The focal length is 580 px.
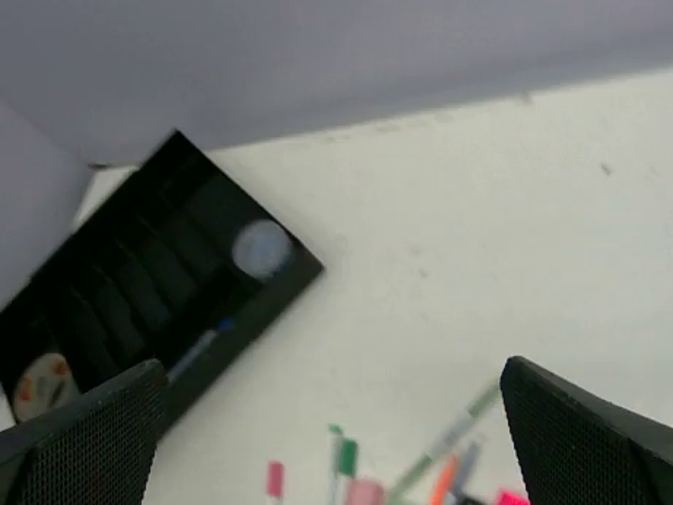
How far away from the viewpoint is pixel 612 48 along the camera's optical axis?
0.577 m

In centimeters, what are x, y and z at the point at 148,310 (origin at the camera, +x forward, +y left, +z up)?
(66.0, 21.7, -6.7)

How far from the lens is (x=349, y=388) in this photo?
0.515m

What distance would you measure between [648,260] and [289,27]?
1.386ft

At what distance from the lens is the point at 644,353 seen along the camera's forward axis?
1.394ft

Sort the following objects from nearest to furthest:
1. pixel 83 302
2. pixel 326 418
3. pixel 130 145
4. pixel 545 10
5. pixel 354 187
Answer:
pixel 326 418, pixel 545 10, pixel 354 187, pixel 83 302, pixel 130 145

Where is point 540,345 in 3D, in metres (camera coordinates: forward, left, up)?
(0.461, -0.166, -0.075)

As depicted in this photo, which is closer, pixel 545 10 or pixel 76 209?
pixel 545 10

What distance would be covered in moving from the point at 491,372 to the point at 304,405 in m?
0.173

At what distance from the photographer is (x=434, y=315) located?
1.689 feet

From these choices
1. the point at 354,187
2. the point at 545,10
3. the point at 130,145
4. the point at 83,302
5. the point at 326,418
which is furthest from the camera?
the point at 130,145

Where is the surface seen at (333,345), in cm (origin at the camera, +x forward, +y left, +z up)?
(54.4, 0.3, -8.9)

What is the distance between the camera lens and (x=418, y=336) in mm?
512

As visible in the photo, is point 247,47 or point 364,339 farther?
point 247,47

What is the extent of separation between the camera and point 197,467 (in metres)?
0.541

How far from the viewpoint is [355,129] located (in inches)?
26.59

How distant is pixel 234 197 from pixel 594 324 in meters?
0.411

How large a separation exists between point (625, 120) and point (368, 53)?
0.272 meters

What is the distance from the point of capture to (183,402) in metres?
0.570

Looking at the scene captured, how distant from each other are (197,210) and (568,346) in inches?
17.51

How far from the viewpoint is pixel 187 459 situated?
551mm

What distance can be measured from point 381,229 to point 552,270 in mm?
174
